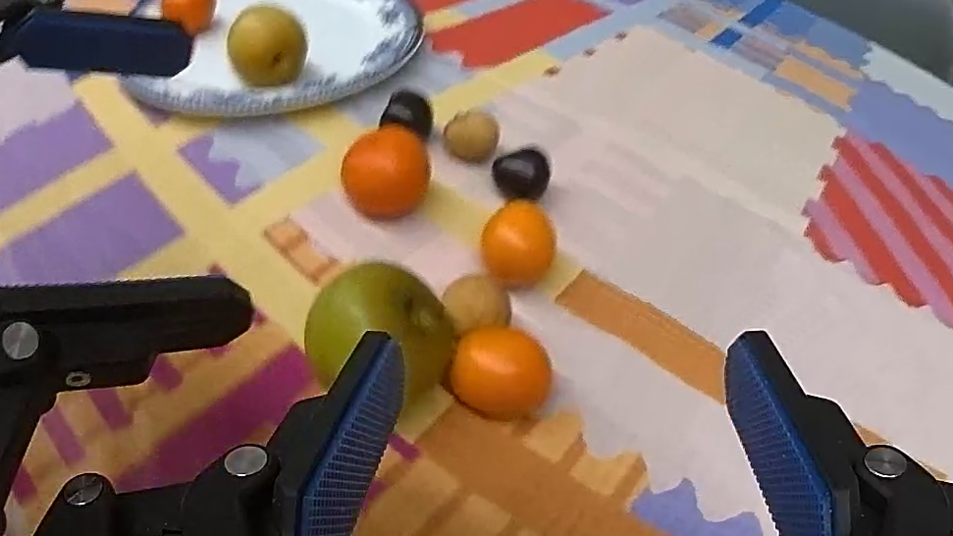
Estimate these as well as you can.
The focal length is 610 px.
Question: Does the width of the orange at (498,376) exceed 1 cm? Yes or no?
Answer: Yes

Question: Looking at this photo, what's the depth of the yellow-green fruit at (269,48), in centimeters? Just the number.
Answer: 29.4

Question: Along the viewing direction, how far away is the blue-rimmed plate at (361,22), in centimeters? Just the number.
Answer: 40.0

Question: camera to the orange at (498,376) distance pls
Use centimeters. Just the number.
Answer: 18.8

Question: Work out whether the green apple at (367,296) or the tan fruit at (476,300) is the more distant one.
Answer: tan fruit

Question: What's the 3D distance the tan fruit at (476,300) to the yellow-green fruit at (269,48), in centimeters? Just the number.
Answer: 19.0

